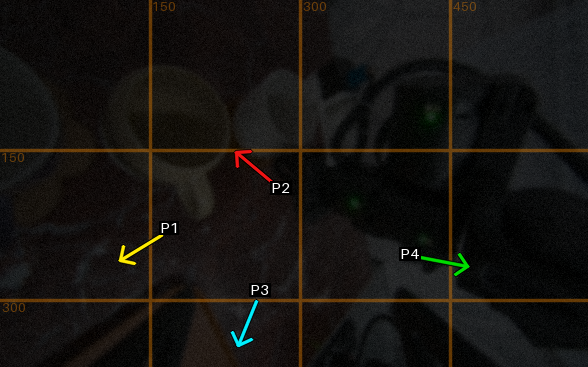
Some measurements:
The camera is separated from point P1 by twenty-two centimetres.
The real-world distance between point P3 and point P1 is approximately twenty centimetres.
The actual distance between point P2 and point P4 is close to twenty-eight centimetres.
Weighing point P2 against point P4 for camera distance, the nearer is point P4.
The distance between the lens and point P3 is thirty centimetres.
